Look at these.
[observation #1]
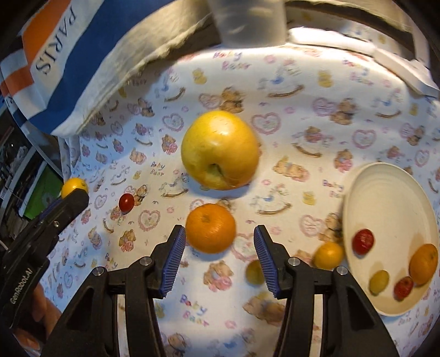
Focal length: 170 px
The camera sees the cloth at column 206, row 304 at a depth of 137 mm.
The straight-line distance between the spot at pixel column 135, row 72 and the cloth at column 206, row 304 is 257 mm.
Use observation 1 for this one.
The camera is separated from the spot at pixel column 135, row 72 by 139 mm.
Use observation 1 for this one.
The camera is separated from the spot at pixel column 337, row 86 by 116 mm.
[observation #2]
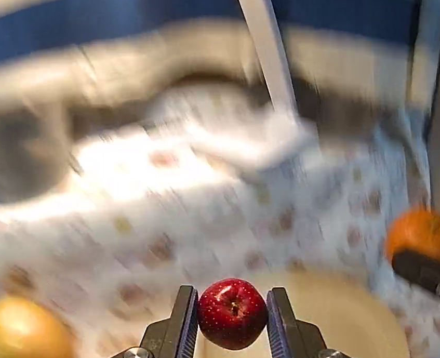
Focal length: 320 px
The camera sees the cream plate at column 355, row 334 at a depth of 267 mm.
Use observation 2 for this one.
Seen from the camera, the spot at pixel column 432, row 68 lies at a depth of 243 mm.
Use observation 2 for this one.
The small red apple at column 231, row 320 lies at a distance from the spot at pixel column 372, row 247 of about 320 mm.
